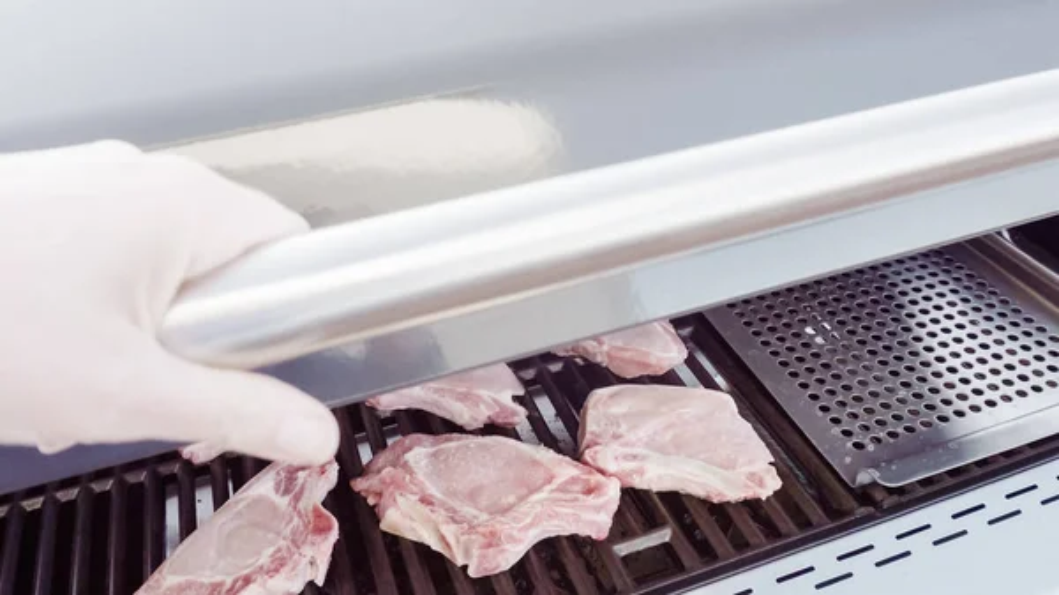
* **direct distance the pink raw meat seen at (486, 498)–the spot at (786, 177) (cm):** 33
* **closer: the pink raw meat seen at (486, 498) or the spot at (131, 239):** spot at (131, 239)
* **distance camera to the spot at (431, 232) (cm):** 60
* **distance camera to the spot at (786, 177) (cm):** 62
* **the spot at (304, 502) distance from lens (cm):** 86
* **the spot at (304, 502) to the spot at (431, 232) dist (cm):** 31
